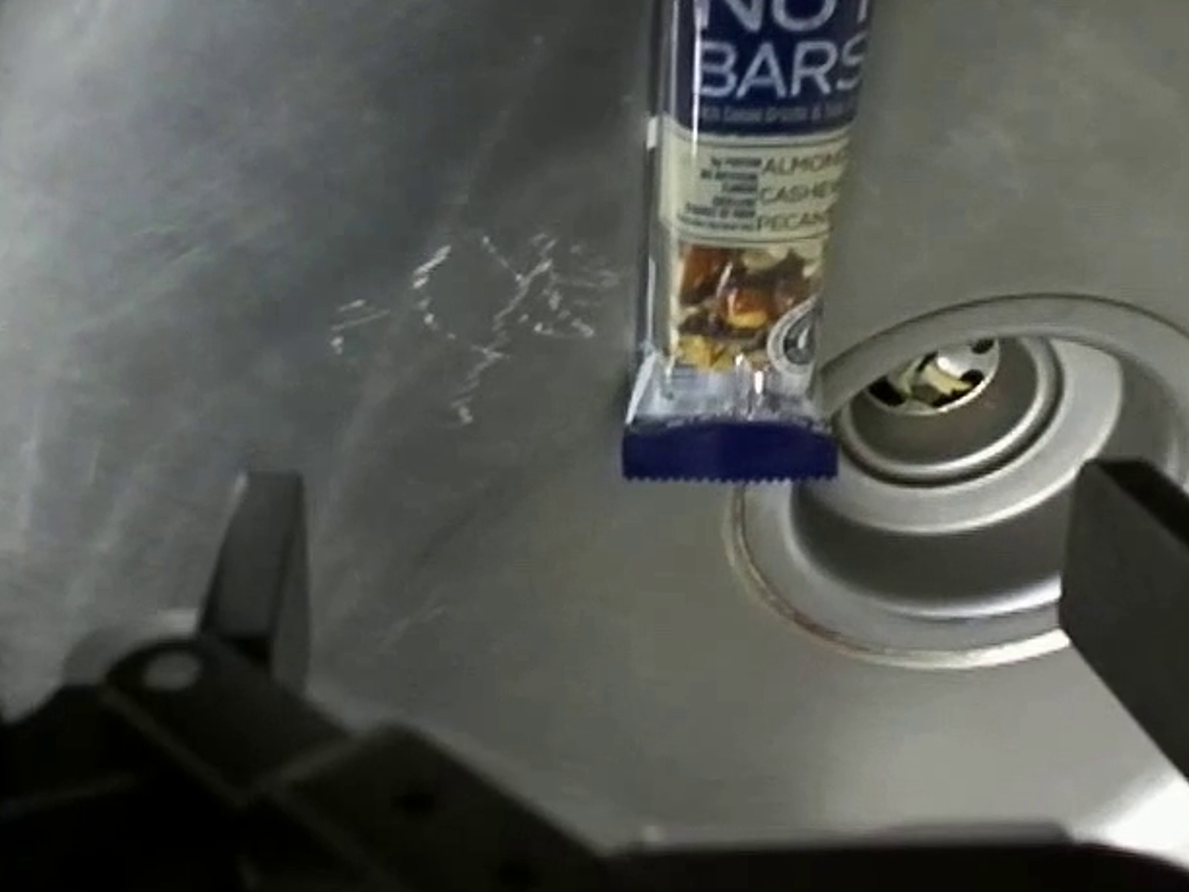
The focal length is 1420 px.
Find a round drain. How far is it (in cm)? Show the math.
Position in the image: (1015, 387)
Opposite edges: (795, 622), (1172, 326)
Apparent span = √((1172 - 795)² + (622 - 326)²) = 479 px
True span ≈ 11.3 cm
Distance from the camera = focal length × true span / apparent span = 1420 × 11.3 / 479 = 33.5 cm
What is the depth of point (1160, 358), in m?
0.307
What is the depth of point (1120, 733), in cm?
38.0
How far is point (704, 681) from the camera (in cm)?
36.7
